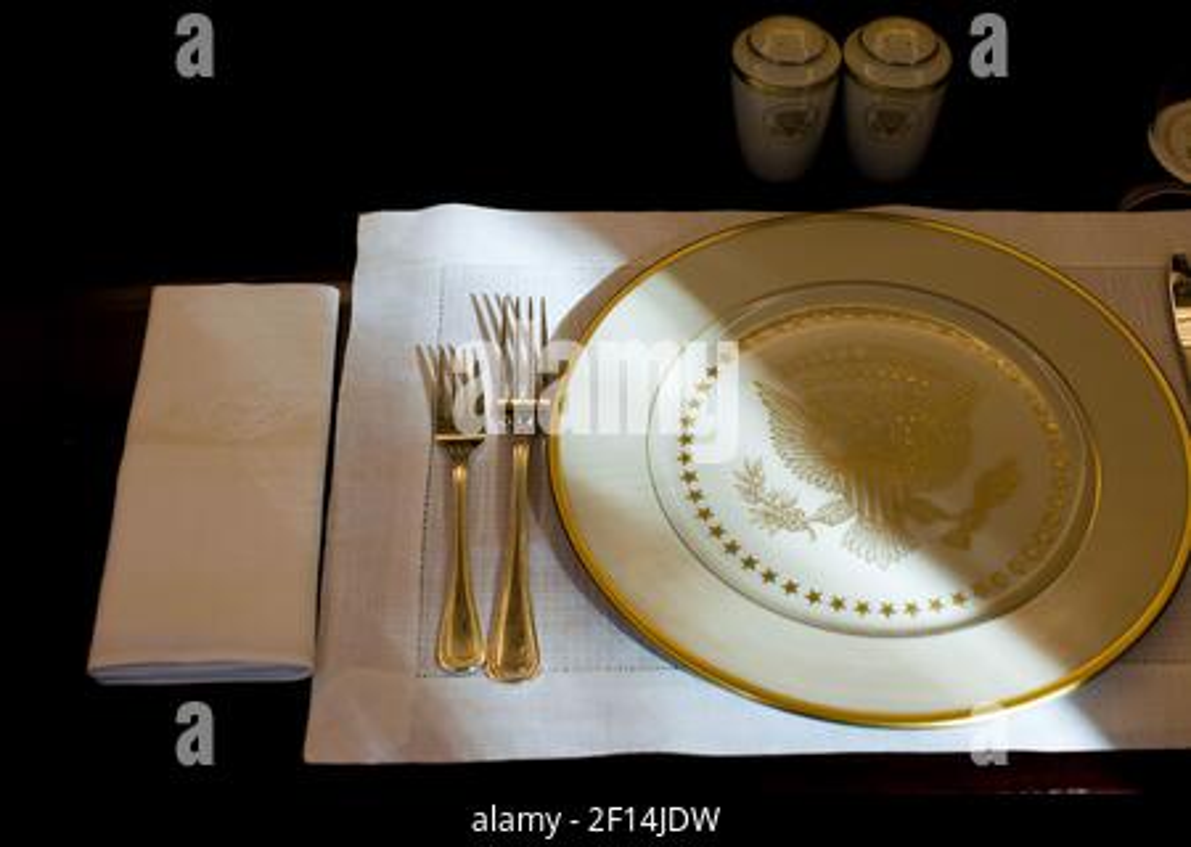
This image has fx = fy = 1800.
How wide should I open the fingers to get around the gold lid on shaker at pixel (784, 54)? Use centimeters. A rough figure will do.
5
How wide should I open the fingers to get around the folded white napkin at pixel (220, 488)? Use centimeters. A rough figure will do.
10
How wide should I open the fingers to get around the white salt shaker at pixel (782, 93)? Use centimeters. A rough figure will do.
5
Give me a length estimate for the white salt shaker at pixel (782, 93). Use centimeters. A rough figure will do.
8
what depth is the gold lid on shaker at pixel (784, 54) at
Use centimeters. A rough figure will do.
92
